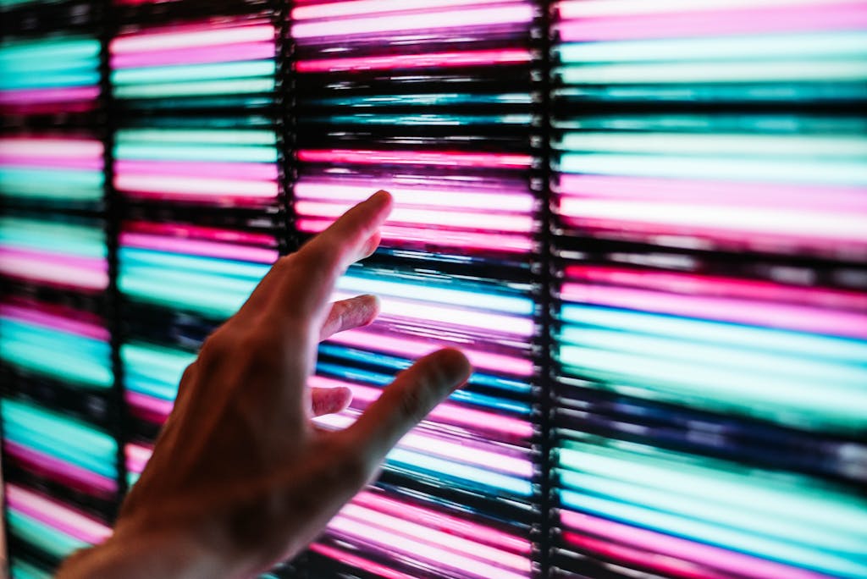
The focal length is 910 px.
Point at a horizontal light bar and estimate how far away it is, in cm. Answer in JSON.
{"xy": [418, 157], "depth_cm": 77.6}
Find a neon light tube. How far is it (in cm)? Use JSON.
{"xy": [416, 22], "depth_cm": 76.3}
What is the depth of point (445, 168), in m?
0.765
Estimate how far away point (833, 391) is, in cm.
64.5
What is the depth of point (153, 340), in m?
0.963
